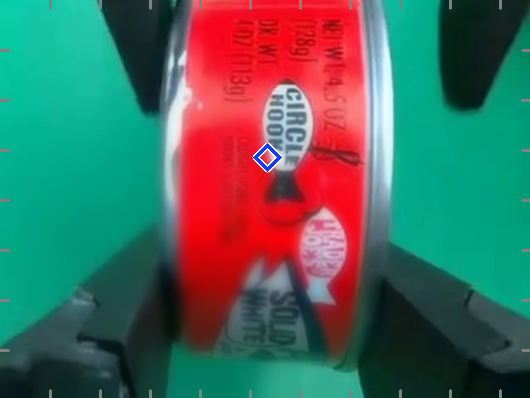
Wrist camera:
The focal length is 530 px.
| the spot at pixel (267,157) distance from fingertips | 36mm. |
